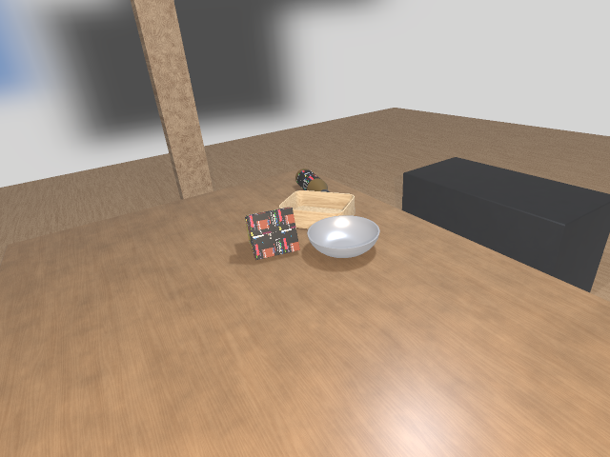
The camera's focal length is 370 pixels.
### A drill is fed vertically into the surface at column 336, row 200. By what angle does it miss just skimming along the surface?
0°

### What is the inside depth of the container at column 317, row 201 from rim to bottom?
4 centimeters

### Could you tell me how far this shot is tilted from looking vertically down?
63°

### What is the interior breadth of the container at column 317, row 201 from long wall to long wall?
11 centimeters

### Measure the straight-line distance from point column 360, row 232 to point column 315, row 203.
21 centimeters

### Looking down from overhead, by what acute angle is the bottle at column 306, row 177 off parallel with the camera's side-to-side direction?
71°

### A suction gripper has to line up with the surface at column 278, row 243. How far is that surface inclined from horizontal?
71°

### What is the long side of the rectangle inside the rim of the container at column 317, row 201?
16 centimeters

